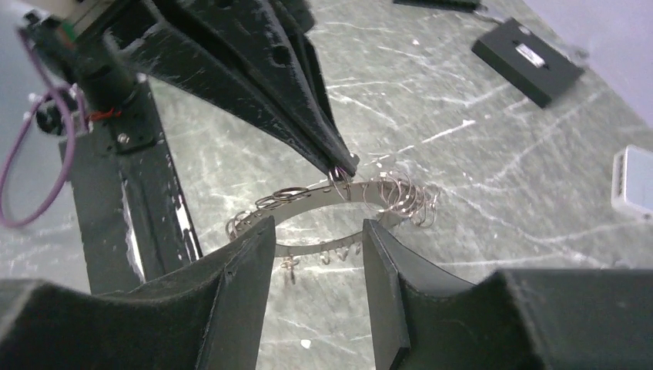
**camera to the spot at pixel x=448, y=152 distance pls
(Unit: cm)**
Roughly 48.5 centimetres.

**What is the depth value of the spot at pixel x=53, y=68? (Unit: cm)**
Roughly 36.7 centimetres.

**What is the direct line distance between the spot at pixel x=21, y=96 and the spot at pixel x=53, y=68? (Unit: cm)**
Roughly 16.3 centimetres.

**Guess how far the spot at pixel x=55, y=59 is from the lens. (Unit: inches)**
Roughly 14.1 inches.

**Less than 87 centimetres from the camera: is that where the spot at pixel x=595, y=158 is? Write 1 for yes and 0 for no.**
1

